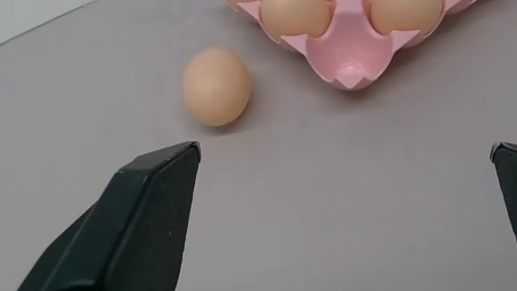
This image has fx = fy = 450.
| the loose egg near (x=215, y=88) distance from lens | 9 in |
